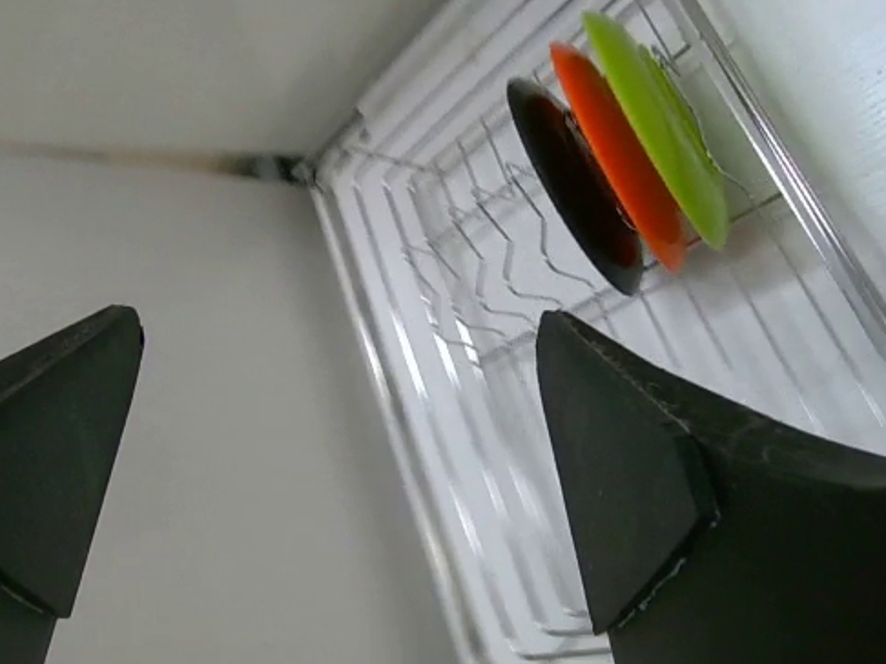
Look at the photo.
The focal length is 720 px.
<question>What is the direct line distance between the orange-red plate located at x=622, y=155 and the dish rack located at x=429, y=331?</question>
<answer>33.8 cm</answer>
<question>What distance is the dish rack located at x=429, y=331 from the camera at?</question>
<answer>65.5 cm</answer>
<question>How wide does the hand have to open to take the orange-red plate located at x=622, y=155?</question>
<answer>2.2 cm</answer>
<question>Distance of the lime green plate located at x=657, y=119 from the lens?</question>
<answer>33.8 cm</answer>
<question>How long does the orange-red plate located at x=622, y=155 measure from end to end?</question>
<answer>13.5 cm</answer>
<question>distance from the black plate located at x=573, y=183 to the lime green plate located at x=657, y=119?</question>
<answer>5.6 cm</answer>
